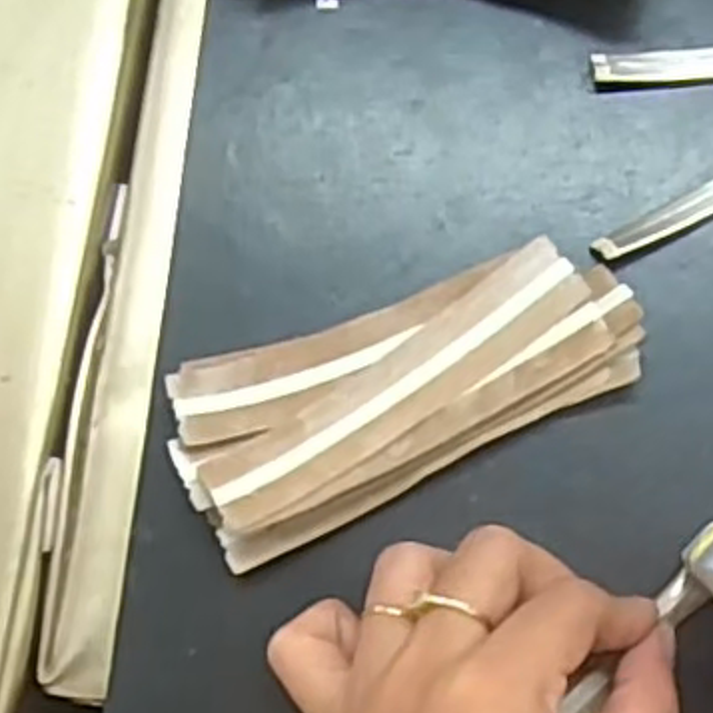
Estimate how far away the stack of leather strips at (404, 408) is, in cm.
32.5
